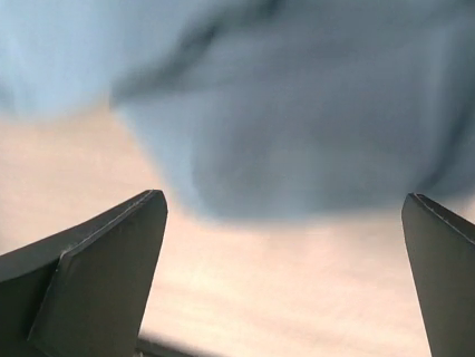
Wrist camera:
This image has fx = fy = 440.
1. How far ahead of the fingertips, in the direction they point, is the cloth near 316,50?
3.1 in
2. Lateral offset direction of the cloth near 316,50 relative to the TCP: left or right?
right
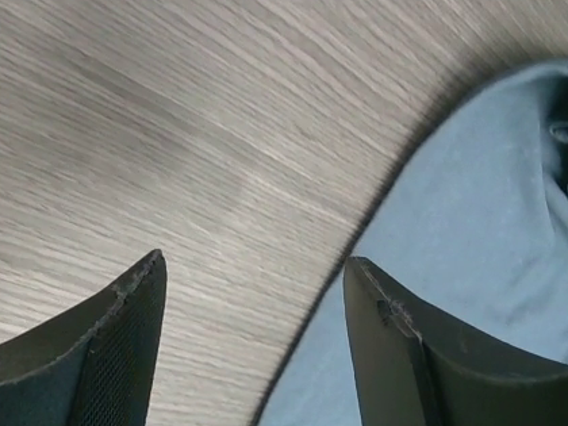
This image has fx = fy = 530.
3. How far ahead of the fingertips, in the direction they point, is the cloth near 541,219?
4.0 in
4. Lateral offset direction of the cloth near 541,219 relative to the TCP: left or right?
right
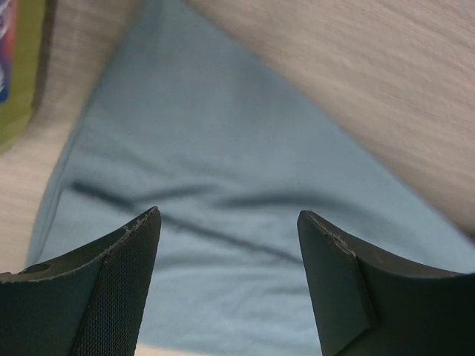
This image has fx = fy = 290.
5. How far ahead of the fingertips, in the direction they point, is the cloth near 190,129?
4.4 in
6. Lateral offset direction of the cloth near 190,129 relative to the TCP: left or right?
left
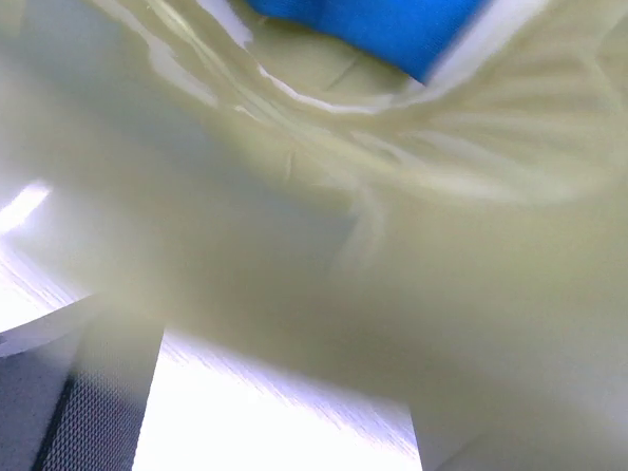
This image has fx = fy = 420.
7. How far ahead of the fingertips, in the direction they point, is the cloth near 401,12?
3.9 in
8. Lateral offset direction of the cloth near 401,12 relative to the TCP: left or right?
right
